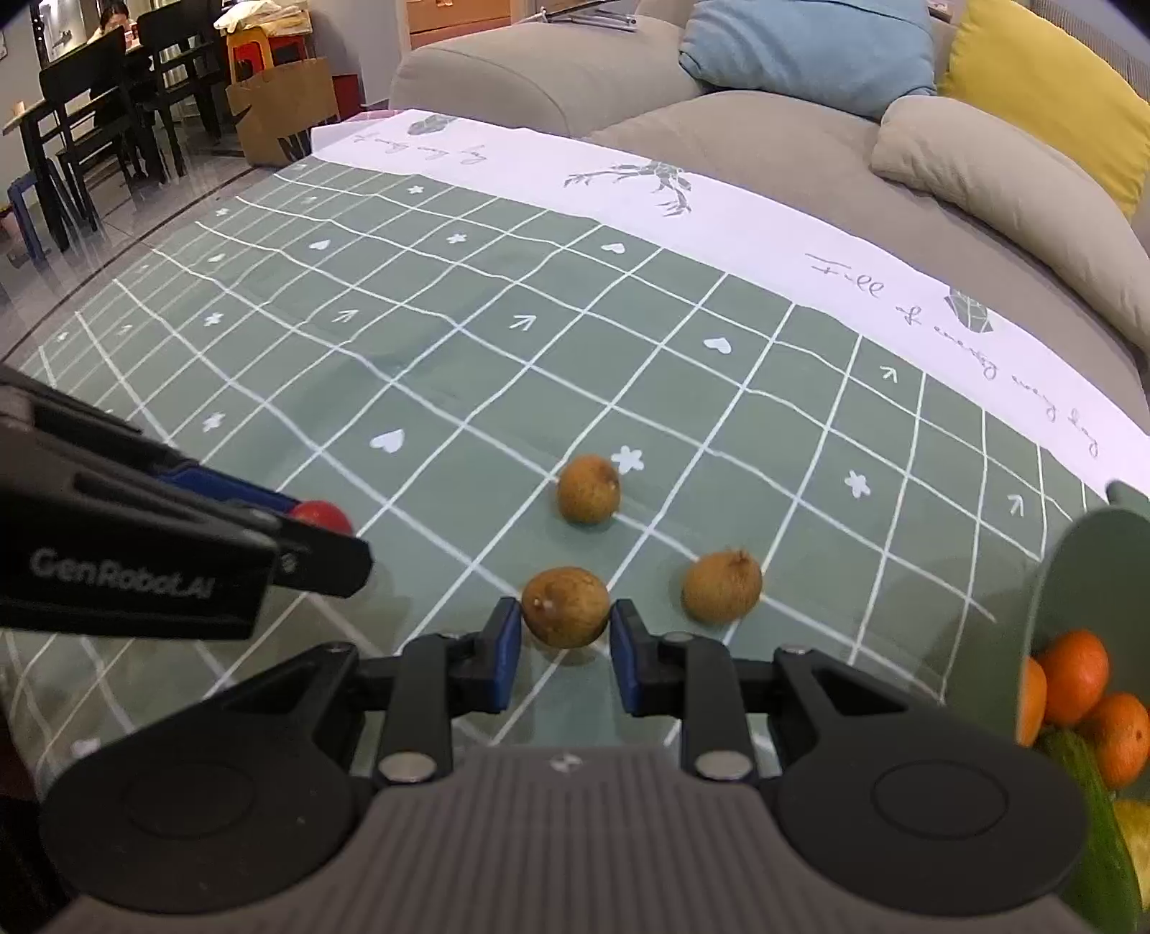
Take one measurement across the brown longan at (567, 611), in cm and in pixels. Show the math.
True span ≈ 2.2 cm
Edge pixels: (558, 568), (575, 648)
Span in the image = √((575 - 558)² + (648 - 568)²) = 82 px
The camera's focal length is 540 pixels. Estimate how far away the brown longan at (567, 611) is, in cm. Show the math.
Depth = focal length · true span / span in the image = 540 · 2.2 / 82 = 14.5 cm
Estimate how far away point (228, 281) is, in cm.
31.8
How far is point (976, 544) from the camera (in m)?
0.203
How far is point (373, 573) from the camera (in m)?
0.198
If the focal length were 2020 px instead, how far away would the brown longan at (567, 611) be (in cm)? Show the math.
Depth = focal length · true span / span in the image = 2020 · 2.2 / 82 = 54.2 cm
